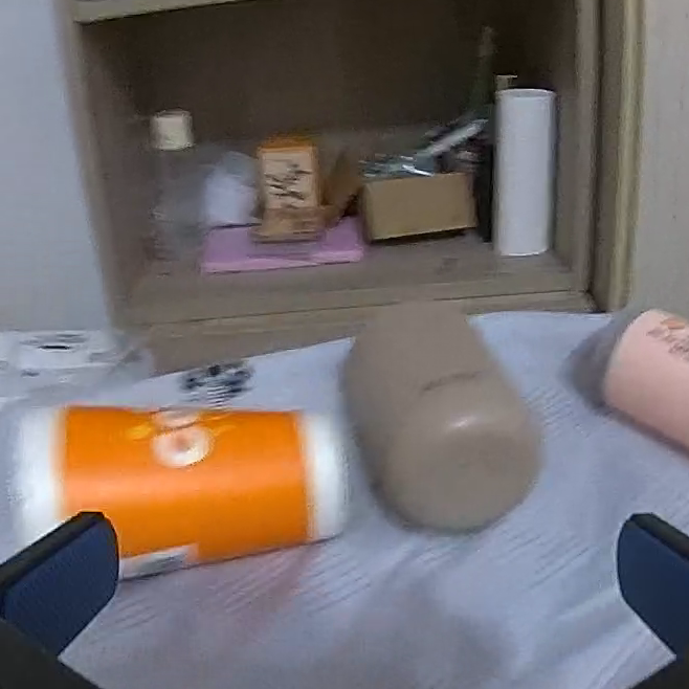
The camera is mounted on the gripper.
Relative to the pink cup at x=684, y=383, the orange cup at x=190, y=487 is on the left in the image.
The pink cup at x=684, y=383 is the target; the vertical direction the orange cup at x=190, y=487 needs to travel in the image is up.
